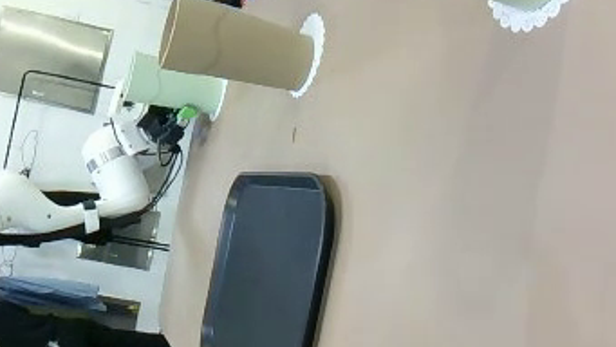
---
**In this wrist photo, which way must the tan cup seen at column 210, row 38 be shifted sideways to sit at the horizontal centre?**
right

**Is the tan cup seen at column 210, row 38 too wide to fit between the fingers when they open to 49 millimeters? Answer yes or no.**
yes

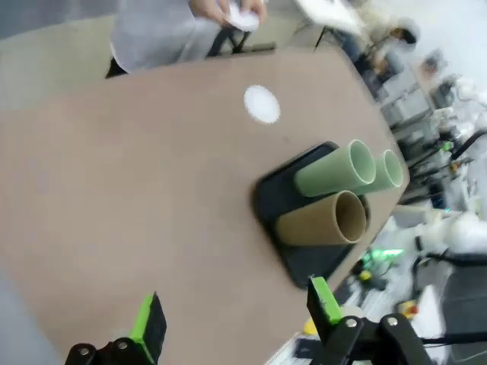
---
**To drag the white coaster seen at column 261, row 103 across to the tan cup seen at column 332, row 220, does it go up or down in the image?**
down

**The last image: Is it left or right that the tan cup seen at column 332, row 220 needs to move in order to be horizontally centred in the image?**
left

